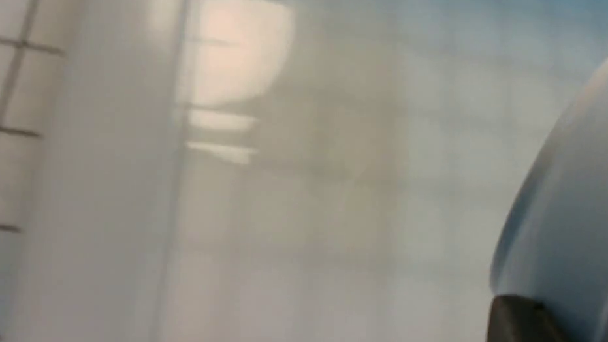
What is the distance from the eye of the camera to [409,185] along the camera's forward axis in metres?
0.32

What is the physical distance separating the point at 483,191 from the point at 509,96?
0.07m

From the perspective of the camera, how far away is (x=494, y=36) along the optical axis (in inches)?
14.90

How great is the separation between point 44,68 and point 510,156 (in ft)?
0.84

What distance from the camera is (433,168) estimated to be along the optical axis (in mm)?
328

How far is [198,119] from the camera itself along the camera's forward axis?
0.990ft

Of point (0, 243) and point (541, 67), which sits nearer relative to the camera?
point (0, 243)

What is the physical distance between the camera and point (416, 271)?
30.0cm

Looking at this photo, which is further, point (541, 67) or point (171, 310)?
point (541, 67)

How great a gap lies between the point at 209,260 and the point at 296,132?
0.272 ft

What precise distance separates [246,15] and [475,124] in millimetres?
146

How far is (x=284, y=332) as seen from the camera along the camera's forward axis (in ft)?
0.90

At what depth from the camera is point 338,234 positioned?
297 mm

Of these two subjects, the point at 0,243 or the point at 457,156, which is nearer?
the point at 0,243

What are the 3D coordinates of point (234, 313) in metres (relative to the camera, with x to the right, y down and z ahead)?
(-0.032, 0.065, 0.271)

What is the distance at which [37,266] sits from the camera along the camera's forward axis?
0.839 ft

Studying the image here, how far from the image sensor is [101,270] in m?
0.26

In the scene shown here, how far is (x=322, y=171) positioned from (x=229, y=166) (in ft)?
0.16

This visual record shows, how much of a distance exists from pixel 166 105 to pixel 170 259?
0.258ft

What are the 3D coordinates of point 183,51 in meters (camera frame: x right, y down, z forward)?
(-0.063, -0.062, 0.313)

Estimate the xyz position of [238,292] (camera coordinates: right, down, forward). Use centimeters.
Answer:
(-3.1, 5.7, 27.5)
